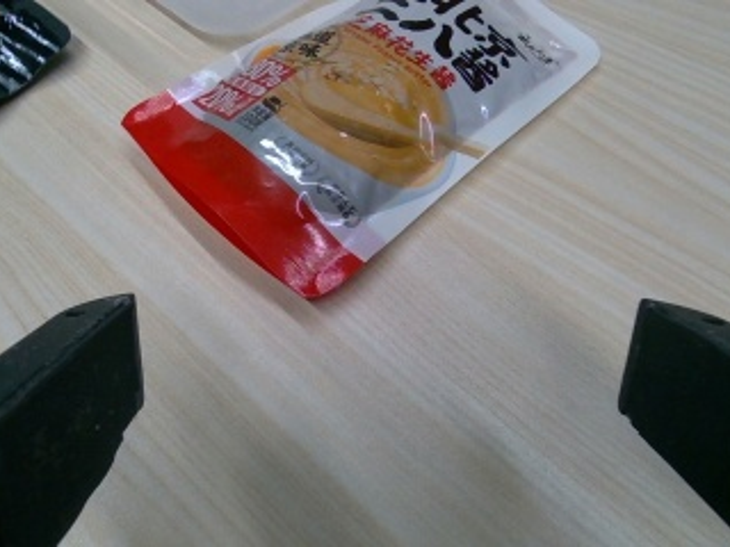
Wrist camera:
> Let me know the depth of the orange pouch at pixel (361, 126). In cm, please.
I'd say 15.4 cm.
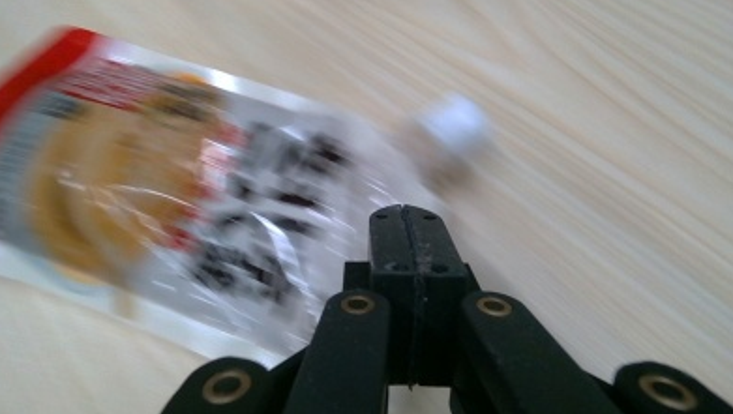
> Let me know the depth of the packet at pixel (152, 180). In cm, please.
I'd say 14.2 cm.
